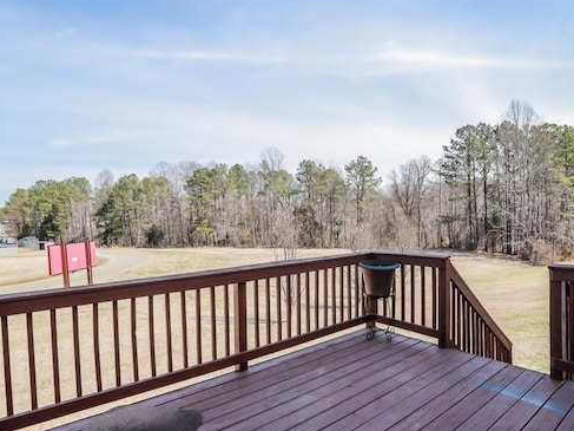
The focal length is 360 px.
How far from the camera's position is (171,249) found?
106 feet

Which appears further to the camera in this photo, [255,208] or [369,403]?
[255,208]

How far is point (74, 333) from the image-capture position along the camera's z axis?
2407mm

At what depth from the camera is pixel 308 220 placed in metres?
26.9

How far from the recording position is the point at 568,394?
7.96 ft

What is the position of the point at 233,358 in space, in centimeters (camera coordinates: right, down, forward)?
(-43, 117, 294)

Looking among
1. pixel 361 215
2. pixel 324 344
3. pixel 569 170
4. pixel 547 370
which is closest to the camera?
pixel 324 344

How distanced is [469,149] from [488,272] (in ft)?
29.7

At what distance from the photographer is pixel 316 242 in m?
26.8

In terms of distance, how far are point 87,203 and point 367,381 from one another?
35323 millimetres

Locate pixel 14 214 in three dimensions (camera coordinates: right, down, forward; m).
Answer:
(-23.44, -0.07, 31.88)

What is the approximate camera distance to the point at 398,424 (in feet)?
7.07

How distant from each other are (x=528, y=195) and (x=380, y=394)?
23180 millimetres

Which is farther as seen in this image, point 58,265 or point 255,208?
point 255,208

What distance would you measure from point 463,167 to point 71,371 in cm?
2468

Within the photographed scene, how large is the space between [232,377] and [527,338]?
9.76m

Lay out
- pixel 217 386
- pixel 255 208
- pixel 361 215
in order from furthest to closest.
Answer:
1. pixel 255 208
2. pixel 361 215
3. pixel 217 386

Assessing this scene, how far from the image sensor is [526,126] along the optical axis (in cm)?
2067

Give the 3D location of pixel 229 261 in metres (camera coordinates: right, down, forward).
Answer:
(-3.79, 3.07, 23.95)

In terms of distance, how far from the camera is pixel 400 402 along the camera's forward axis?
2.43 m

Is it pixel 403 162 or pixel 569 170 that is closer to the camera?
pixel 569 170

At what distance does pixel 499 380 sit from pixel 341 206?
24995 mm

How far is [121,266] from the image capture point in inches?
909
